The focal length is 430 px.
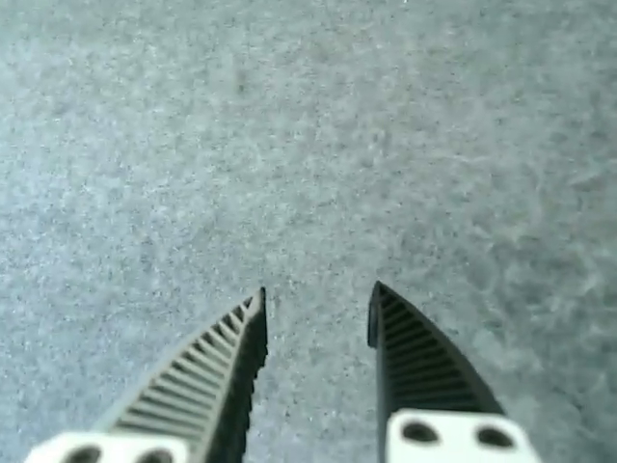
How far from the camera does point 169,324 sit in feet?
0.771

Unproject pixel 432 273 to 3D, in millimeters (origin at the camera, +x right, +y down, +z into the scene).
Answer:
(58, 18, 203)

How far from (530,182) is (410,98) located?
0.071m

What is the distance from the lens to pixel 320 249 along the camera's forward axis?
0.219 m

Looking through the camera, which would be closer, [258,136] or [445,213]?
[445,213]

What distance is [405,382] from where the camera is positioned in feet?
0.295

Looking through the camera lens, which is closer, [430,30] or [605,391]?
[605,391]

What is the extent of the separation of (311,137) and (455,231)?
0.289 feet

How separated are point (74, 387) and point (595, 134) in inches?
11.63

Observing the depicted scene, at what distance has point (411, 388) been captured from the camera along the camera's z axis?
8.8cm

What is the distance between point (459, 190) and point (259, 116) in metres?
0.114

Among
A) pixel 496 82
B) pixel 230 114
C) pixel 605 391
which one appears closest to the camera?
pixel 605 391

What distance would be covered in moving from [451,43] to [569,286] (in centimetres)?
13.0

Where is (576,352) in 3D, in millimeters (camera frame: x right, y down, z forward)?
(113, 49, 184)

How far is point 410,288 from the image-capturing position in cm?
20.5

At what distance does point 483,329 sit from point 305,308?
3.26 inches

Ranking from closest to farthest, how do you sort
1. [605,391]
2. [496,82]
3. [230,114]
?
[605,391] → [496,82] → [230,114]

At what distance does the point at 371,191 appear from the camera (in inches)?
8.55

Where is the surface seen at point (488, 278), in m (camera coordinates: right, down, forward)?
(0.082, 0.019, 0.197)

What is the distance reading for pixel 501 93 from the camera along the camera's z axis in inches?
8.31

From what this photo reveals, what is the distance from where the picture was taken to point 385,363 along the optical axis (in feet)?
0.317

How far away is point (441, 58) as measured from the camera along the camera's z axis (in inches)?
8.73

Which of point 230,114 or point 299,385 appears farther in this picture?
point 230,114
